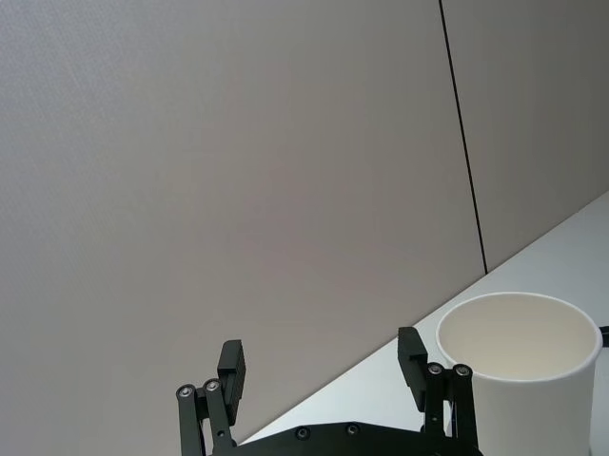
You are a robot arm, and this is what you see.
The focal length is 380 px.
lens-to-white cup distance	26.3 centimeters
